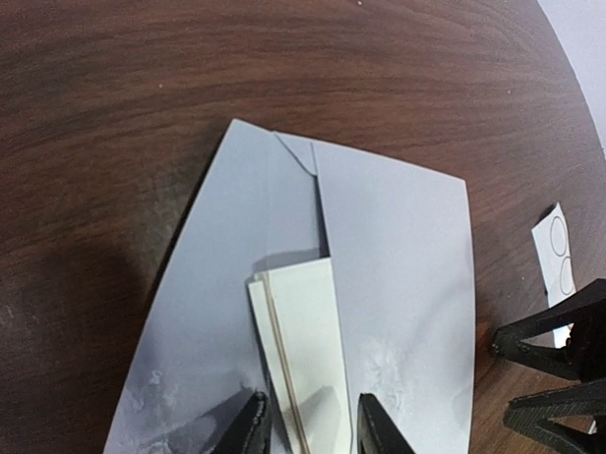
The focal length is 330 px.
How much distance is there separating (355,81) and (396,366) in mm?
125

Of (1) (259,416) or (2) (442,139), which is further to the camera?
(2) (442,139)

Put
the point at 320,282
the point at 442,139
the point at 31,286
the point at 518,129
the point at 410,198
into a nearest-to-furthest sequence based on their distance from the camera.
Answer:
the point at 31,286, the point at 320,282, the point at 410,198, the point at 442,139, the point at 518,129

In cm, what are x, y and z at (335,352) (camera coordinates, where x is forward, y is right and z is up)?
(11.1, 1.1, -4.4)

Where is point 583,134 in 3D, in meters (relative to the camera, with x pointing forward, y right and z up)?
(0.321, 0.374, 0.128)

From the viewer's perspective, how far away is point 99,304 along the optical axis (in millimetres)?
84

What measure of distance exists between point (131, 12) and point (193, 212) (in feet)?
0.283

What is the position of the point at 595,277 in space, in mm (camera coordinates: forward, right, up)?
(268, 328, -54)

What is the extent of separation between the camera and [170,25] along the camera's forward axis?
10.6 cm

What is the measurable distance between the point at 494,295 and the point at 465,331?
3.5 centimetres

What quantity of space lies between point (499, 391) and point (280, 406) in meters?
0.144

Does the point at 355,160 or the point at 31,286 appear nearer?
the point at 31,286

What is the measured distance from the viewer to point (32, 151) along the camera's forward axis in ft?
0.263

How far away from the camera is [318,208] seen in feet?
0.391

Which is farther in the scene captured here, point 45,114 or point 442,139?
point 442,139

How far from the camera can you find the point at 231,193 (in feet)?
0.348

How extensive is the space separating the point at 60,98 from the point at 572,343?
0.273 m

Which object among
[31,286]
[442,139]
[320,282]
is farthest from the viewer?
[442,139]

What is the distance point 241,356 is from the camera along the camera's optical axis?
0.321 feet

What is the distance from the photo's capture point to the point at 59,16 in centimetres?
8.6

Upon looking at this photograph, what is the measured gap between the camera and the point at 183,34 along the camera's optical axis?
0.355ft

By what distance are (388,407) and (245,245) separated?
8.6 centimetres

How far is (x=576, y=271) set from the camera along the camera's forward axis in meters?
0.236
